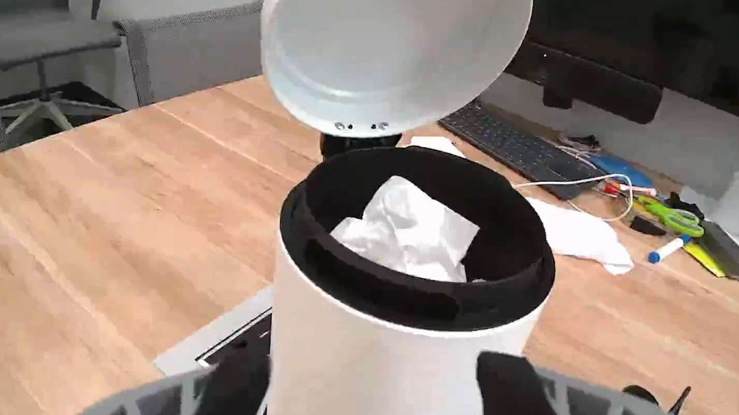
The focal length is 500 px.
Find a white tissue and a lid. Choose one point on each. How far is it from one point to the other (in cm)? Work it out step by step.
White tissue: pixel (406, 232), depth: about 32.6 cm
Lid: pixel (397, 11), depth: about 33.4 cm
Difference across the image: about 15.0 cm
Depth difference = 33.4 - 32.6 = 0.8 cm
Total distance = sqrt(difference across the image^2 + depth difference^2) = sqrt(15.0^2 + 0.8^2) = 15.0 cm
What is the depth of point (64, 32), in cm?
187.1
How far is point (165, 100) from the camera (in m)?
0.946
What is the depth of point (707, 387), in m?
0.556
